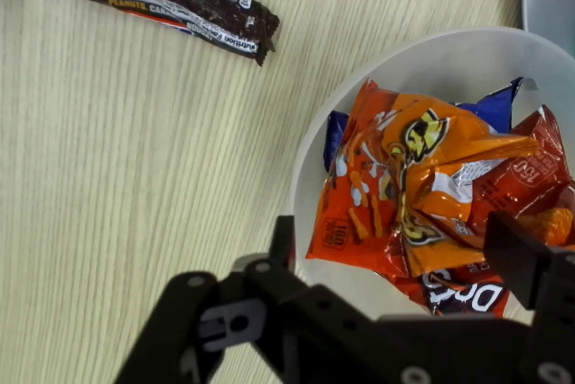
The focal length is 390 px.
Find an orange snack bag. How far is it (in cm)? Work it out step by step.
Position in the image: (413, 136)
Opposite edges: (390, 274), (453, 105)
Size in the image = √((453 − 390)² + (274 − 105)²) = 180 px
Physical size ≈ 8.9 cm
Distance from the camera = focal length × physical size ÷ size in the image = 390 × 8.9 ÷ 180 = 19.3 cm
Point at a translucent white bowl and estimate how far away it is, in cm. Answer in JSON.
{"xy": [460, 63], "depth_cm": 25.2}
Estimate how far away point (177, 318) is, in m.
0.096
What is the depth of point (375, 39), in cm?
27.4
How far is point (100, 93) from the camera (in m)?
0.263
